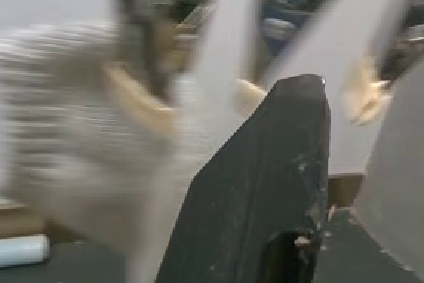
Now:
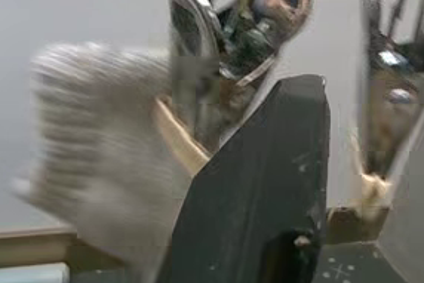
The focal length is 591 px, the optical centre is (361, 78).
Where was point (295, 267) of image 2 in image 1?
on the gripper
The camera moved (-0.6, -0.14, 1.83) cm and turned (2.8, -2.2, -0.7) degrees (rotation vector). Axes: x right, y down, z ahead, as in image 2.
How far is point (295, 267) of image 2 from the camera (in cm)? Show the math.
In image 1: it moves with the camera, so can't triangulate
Depth by eye ≈ 6.5 cm
